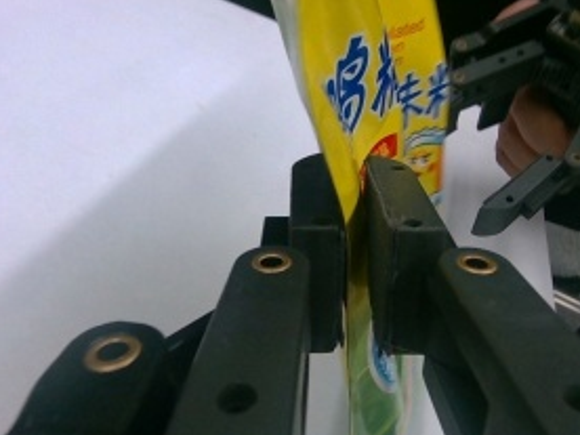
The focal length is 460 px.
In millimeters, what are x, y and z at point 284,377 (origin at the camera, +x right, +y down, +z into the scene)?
(-1, 19, 56)

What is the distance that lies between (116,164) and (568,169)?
221mm

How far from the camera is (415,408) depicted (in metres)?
0.191

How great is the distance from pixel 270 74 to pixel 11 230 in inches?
9.19

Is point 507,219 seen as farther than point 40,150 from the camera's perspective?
No

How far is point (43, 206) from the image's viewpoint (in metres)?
0.219

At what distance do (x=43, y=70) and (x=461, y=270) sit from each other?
12.12 inches

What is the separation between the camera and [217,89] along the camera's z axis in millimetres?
337

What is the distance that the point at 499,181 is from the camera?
349 mm

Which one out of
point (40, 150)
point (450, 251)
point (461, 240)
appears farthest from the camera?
point (461, 240)

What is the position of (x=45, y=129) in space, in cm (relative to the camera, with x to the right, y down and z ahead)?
(-13.4, -4.9, 25.9)

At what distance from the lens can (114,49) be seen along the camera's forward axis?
34.0 cm

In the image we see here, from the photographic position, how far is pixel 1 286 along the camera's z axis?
7.33 inches

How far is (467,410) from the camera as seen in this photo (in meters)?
0.070

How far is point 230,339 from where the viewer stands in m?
0.062

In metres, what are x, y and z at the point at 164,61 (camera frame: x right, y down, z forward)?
(-0.092, -0.116, 0.344)

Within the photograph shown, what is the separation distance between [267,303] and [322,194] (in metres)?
0.037

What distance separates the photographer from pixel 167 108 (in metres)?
0.303

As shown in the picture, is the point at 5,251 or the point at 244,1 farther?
the point at 244,1

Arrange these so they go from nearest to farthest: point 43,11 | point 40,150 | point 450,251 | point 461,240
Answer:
point 450,251 < point 40,150 < point 461,240 < point 43,11

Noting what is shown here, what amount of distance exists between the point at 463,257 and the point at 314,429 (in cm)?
12.5

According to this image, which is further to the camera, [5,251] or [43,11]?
[43,11]

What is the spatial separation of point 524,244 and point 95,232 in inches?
10.18
